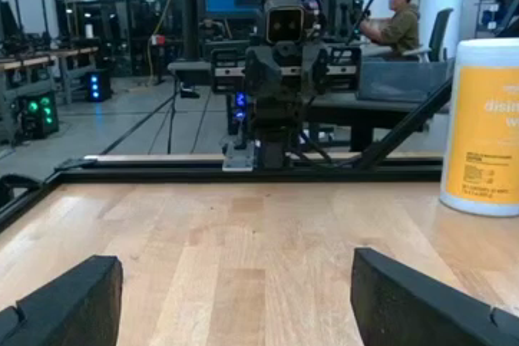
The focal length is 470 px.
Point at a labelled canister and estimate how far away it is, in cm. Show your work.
Location: (505, 83)
Opposite edges: (488, 214), (510, 38)
Size in pixels = √((510 − 488)² + (214 − 38)²) = 177 px
True size ≈ 20.9 cm
Depth = focal length × true size / size in pixels = 470 × 20.9 / 177 = 55.5 cm
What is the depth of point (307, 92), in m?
0.534
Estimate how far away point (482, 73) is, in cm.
54.4
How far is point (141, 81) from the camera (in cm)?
605.9
